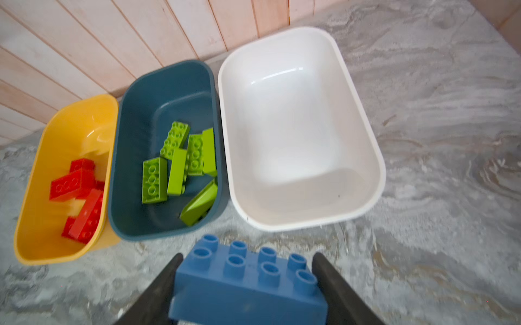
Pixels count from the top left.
1. On screen, is the blue lego at 236,286 positioned down or up compared with the dark teal container at 172,94?
down
2. The blue lego at 236,286 won't move. To reach it, does the white tub at 304,160 go up or down in the image?
down
3. Relative to the white tub at 304,160, which way is the dark teal container at 172,94 in the photo: right or left?
left
4. Is the white tub at 304,160 more than 7 centimeters wide from edge to edge?
yes
5. Measured from the camera, is the dark teal container at 172,94 closer or farther than the blue lego at 236,286?
farther
6. The blue lego at 236,286 is the goal; which way does the white tub at 304,160 move relative to the camera: farther or closer?
closer
